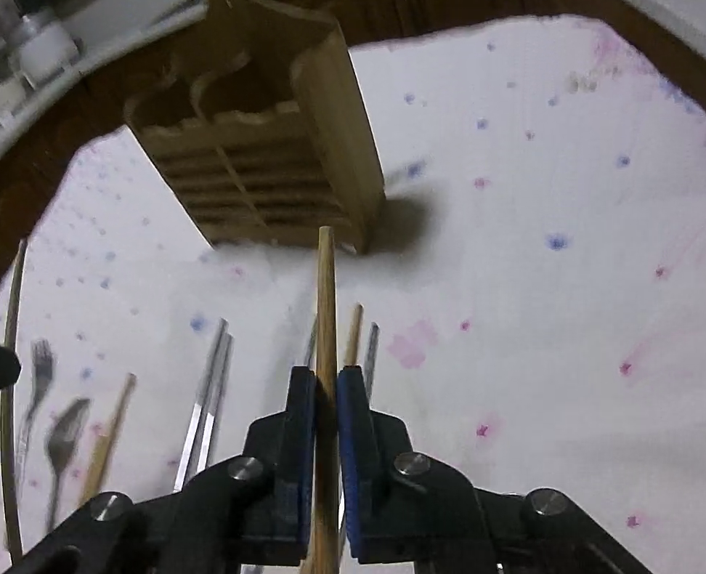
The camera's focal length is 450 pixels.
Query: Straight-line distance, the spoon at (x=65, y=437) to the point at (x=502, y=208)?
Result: It comes to 36.0 cm.
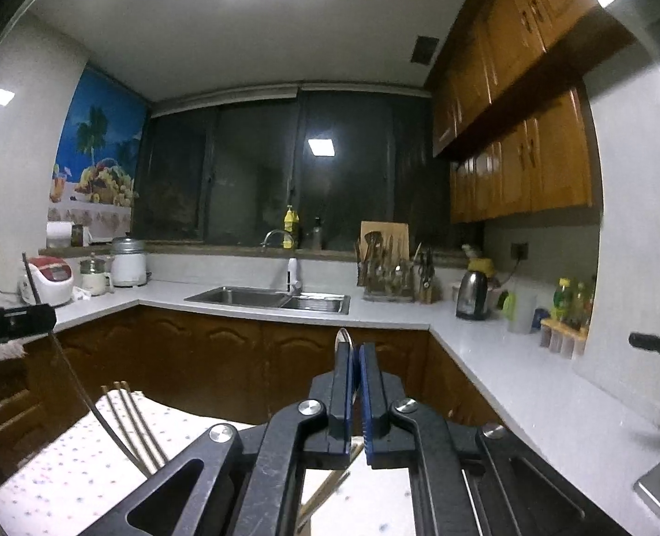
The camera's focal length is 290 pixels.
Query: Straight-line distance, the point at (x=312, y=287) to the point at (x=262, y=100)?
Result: It comes to 145.1 cm.
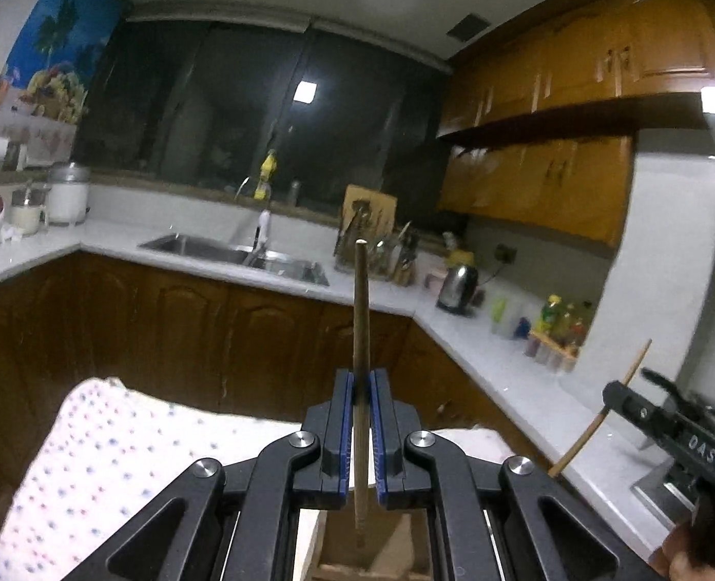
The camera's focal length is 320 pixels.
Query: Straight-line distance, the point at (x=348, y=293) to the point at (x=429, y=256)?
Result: It comes to 78.8 cm.
